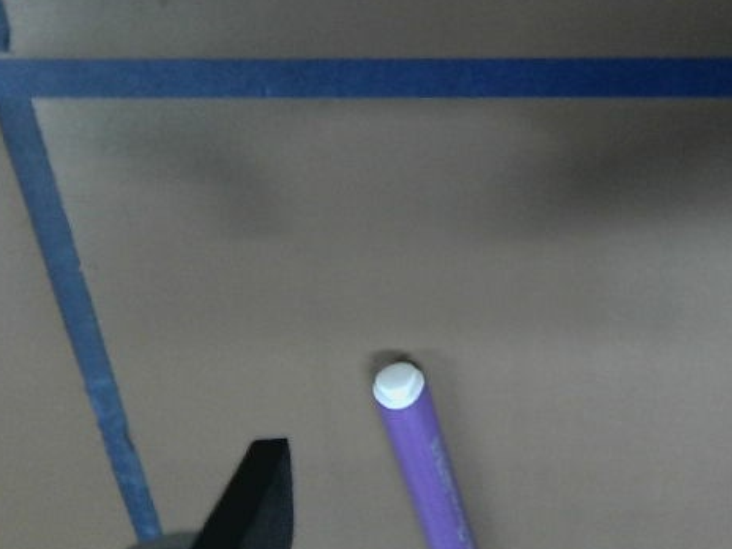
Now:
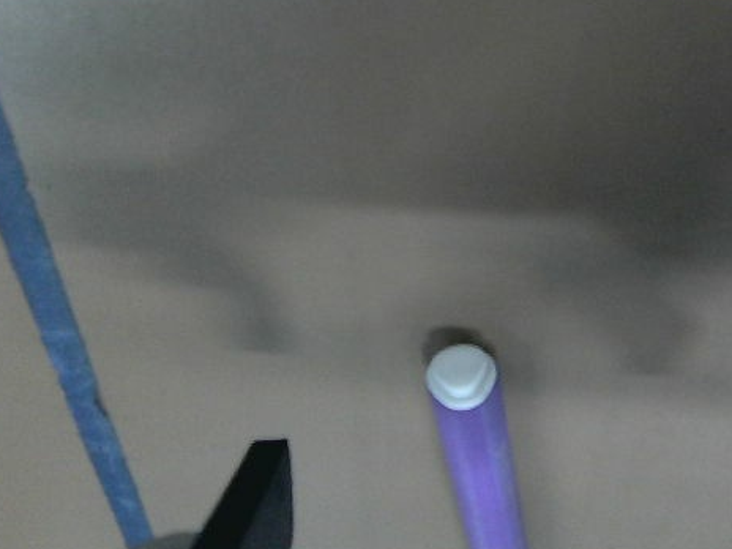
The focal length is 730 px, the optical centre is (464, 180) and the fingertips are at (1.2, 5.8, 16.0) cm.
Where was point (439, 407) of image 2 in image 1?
[384, 409]
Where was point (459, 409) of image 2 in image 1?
[399, 408]
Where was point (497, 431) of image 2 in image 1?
[431, 427]
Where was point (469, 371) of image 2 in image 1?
[403, 379]
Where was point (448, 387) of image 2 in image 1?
[389, 394]
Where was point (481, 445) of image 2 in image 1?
[420, 440]
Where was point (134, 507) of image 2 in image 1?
[154, 532]
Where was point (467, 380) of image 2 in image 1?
[402, 386]
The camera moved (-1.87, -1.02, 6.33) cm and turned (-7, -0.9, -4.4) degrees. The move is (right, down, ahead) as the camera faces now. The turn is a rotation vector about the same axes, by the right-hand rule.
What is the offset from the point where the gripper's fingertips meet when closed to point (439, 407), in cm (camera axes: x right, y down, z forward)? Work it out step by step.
Match in image 1: (384, 409)
Lens distortion: small
Corrected for the turn = (384, 409) rotated by (7, 0.9, 4.4) degrees = (384, 308)
Parallax in y = 308 − 407 = -99 px
Pixels from centre = 308 − 180 = 128 px
Depth = (focal length × move down − pixels from centre × move ahead) / parallax = (730 × (-1.02) − 128 × 6.33) / (-99) = (-744.6 − 810.24) / (-99) = -1554.84 / (-99) = 15.7 cm
Right of the camera = (x − centre x) × depth / focal length = (439 − 464) × 15.7 / 730 = -0.5 cm
Down from the camera = (y − centre y) × depth / focal length = (407 − 180) × 15.7 / 730 = 4.9 cm
Offset = (right, down, depth) − fingertips = (-0.5, 4.9, 15.7) − (1.2, 5.8, 16.0) = (-1.7, -0.9, -0.3) cm
Would the fingertips close on that exact spot? yes
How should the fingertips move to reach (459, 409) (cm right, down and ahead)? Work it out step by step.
Match in image 1: (399, 408)
Lens distortion: small
Corrected for the turn = (399, 408) rotated by (7, 0.9, 4.4) degrees = (399, 308)
Parallax in y = 308 − 409 = -101 px
Pixels from centre = 308 − 180 = 128 px
Depth = (focal length × move down − pixels from centre × move ahead) / parallax = (730 × (-1.02) − 128 × 6.33) / (-101) = (-744.6 − 810.24) / (-101) = -1554.84 / (-101) = 15.4 cm
Right of the camera = (x − centre x) × depth / focal length = (459 − 464) × 15.4 / 730 = -0.1 cm
Down from the camera = (y − centre y) × depth / focal length = (409 − 180) × 15.4 / 730 = 4.8 cm
Offset = (right, down, depth) − fingertips = (-0.1, 4.8, 15.4) − (1.2, 5.8, 16.0) = (-1.3, -1.0, -0.6) cm
Would the fingertips close on that exact spot? maybe
